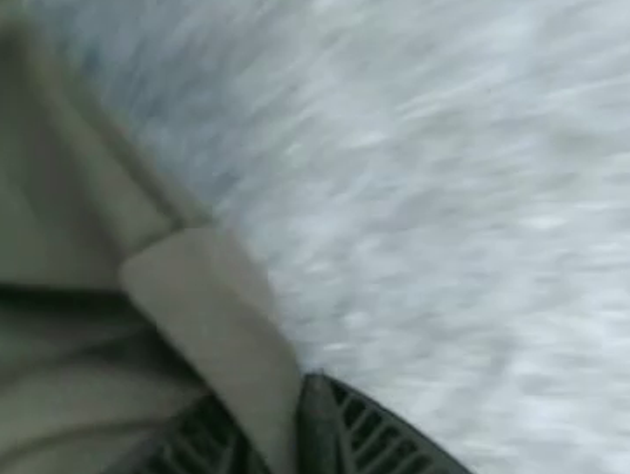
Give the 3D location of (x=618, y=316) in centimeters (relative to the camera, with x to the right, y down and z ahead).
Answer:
(6.5, 1.7, 16.5)

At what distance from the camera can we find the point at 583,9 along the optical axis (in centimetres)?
15.8

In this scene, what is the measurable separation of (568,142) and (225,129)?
74mm

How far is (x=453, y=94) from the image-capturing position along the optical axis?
16.6 cm

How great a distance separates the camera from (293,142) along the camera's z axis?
0.174 m

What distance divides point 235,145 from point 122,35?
3.4cm

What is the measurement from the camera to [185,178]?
182mm

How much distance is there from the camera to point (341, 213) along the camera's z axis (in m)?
0.174

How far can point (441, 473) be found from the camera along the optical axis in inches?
3.95

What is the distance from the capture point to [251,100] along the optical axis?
17.5cm

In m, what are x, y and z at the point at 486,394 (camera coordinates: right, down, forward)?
(0.038, 0.035, 0.173)

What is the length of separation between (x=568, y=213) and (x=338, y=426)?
0.258 feet

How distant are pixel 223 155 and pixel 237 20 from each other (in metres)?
0.029

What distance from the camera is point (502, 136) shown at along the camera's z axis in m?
0.165

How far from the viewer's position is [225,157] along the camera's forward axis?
17.8cm

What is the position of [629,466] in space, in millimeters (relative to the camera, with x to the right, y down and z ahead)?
(69, 50, 169)

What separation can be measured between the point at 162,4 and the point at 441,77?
6.2 cm

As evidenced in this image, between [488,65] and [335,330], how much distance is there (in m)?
0.066
